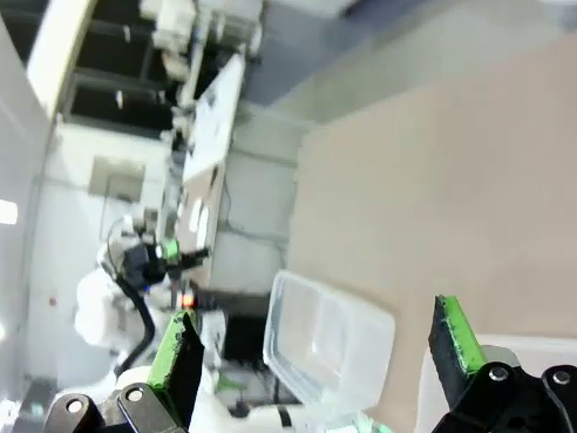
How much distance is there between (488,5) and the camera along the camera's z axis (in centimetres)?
158.6

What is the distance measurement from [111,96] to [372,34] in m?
3.587

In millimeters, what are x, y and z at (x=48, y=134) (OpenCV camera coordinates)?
(-2910, -982, 4533)

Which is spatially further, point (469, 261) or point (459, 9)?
point (459, 9)

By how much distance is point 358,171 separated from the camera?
848mm

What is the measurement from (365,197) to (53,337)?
498.1cm

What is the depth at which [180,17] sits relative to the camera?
455.2 centimetres

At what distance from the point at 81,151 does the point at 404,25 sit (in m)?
4.087

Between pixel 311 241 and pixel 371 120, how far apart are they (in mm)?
317

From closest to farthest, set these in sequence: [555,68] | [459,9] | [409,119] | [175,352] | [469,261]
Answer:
[175,352] < [555,68] < [469,261] < [409,119] < [459,9]

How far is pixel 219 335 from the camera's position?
6.355ft

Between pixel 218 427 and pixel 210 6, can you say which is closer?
pixel 218 427

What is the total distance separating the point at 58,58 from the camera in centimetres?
414.7

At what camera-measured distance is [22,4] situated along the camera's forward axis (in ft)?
12.681

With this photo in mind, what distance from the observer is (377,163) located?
0.793 metres

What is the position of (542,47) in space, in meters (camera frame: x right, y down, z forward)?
(0.334, -0.223, 0.462)

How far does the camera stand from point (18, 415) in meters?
3.794

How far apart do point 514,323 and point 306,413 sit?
61.9 cm

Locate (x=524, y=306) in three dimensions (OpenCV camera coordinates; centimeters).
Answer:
(28.4, 11.0, 45.1)

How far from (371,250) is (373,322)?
0.131 meters

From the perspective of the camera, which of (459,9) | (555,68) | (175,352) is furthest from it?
(459,9)

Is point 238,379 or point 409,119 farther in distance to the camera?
point 238,379

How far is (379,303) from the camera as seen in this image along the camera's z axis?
2.368 feet
